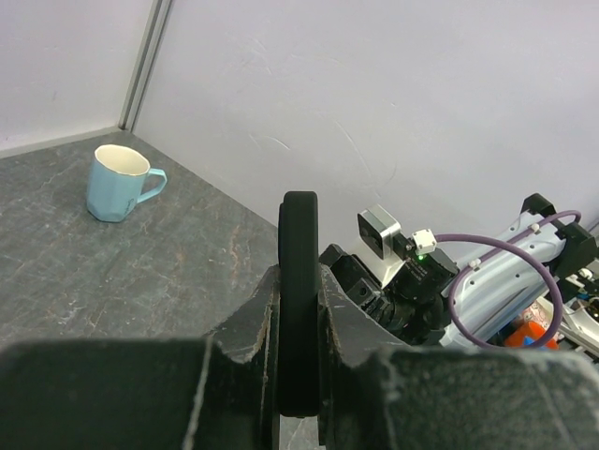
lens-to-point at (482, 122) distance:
72.5 centimetres.
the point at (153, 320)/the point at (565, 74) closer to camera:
The point at (153, 320).
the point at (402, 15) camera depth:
68.3 centimetres.
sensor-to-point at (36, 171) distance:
62.5 centimetres.
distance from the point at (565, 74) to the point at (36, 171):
95.7 centimetres.
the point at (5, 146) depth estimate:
63.5 centimetres.
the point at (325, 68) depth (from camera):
75.4 centimetres.
